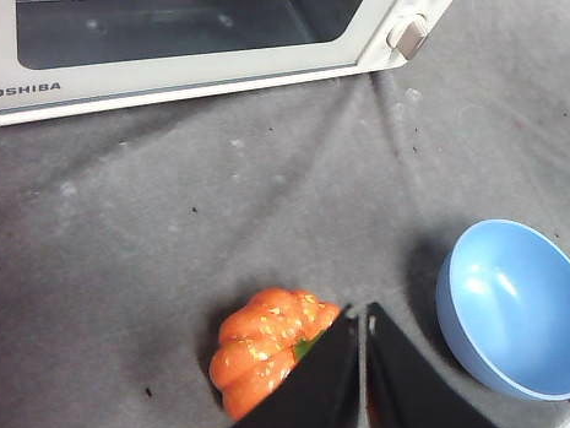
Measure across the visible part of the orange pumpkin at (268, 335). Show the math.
Physical size ≈ 7.9 cm
Edge pixels: (217, 387), (311, 293)
Size in the image = √((311 − 217)² + (387 − 293)²) = 133 px
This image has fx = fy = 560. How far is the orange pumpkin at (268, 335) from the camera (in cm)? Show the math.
Depth = focal length × physical size ÷ size in the image = 560 × 7.9 ÷ 133 = 33.3 cm
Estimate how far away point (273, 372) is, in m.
0.32
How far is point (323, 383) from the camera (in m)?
0.09
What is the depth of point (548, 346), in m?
0.45
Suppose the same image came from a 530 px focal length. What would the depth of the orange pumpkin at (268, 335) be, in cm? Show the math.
Depth = focal length × physical size ÷ size in the image = 530 × 7.9 ÷ 133 = 31.5 cm
